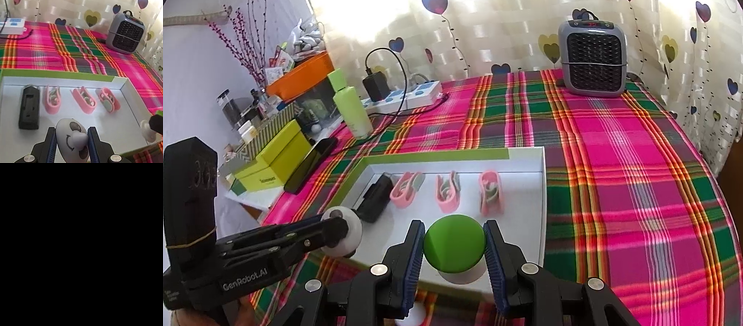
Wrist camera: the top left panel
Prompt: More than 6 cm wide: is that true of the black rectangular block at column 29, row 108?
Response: No

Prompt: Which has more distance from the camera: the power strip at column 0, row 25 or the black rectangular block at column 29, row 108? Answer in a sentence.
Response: Looking at the black rectangular block at column 29, row 108 and the power strip at column 0, row 25, the one further back is the power strip.

